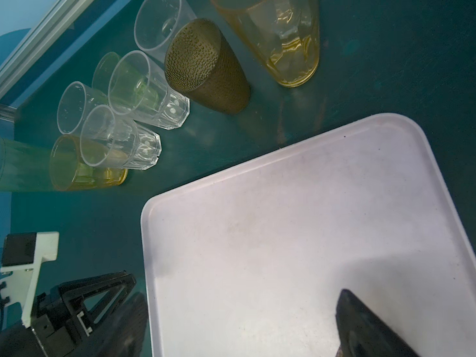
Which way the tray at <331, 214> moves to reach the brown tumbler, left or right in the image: left.
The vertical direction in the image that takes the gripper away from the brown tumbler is down.
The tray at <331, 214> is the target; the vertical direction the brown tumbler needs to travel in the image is down.
